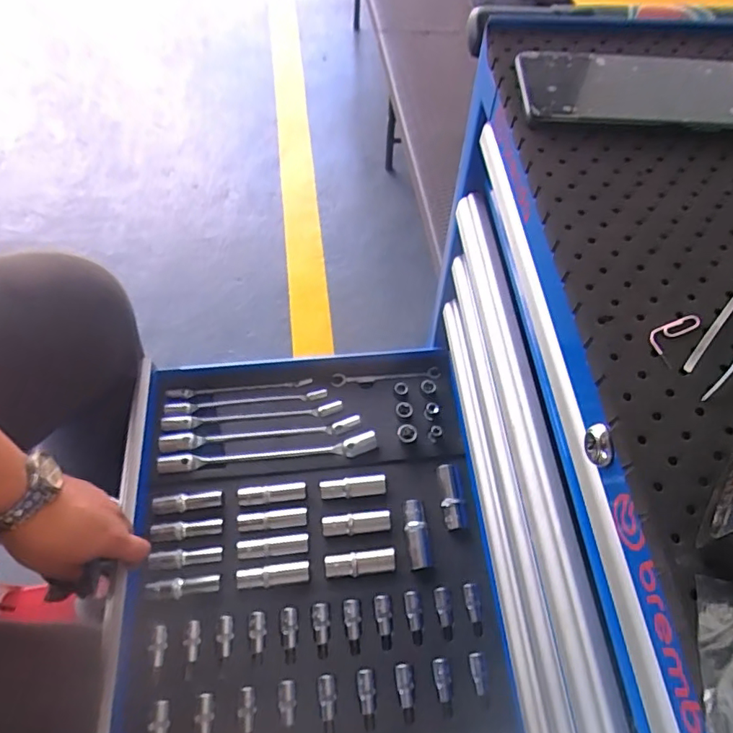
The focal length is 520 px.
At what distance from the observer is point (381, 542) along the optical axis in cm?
59.4

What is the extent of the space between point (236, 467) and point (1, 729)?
0.998ft

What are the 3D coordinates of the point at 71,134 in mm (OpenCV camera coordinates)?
(-1049, -825, 2006)

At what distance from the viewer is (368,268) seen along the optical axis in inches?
64.14

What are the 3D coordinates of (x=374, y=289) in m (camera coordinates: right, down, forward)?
(0.026, -0.226, 1.573)

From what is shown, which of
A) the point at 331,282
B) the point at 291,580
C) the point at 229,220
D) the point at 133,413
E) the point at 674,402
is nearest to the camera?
the point at 674,402

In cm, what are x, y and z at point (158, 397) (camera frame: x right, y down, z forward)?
(-26.6, 4.1, 69.7)

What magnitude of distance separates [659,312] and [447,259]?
35.0 centimetres

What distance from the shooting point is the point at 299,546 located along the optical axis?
1.946 ft

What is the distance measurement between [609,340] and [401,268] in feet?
4.561

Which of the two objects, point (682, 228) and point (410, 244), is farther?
point (410, 244)

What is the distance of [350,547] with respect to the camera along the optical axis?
592mm

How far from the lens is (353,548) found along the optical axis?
59.1cm

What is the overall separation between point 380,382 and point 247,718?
1.320ft

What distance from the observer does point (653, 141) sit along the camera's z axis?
1.098 feet

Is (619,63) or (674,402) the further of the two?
(619,63)

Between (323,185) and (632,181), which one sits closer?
(632,181)

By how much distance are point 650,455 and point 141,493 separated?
1.862ft

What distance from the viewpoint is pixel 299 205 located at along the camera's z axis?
5.932 feet

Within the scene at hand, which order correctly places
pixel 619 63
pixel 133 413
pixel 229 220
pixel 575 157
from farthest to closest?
1. pixel 229 220
2. pixel 133 413
3. pixel 619 63
4. pixel 575 157

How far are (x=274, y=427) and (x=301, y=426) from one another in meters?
0.033

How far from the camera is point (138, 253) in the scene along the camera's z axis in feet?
5.674

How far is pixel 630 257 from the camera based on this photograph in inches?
11.21
